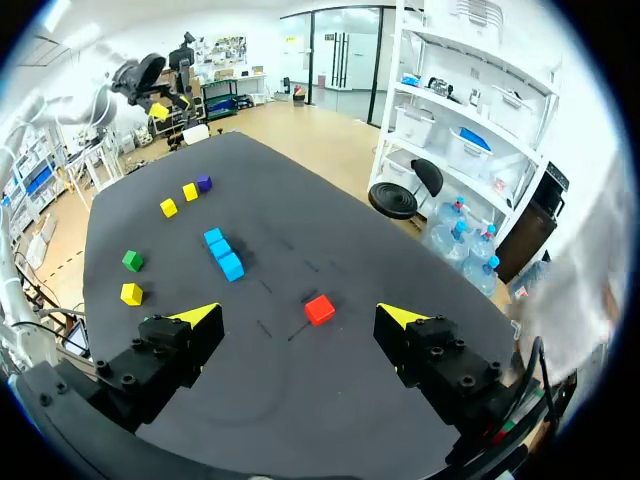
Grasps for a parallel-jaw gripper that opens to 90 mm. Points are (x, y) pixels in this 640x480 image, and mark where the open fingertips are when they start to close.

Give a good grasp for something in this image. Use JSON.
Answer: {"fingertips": [[158, 219], [184, 204]]}

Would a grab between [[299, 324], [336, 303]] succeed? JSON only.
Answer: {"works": true}

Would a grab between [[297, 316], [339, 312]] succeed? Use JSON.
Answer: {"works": true}

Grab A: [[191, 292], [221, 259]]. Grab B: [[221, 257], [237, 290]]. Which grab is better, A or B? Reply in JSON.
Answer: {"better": "B", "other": "misses"}

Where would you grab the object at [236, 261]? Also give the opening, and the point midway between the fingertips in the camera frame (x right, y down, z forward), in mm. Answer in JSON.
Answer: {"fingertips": [[219, 277], [246, 263]], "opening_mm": 52, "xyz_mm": [-124, 64, 339]}

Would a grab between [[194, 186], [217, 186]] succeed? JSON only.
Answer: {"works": true}

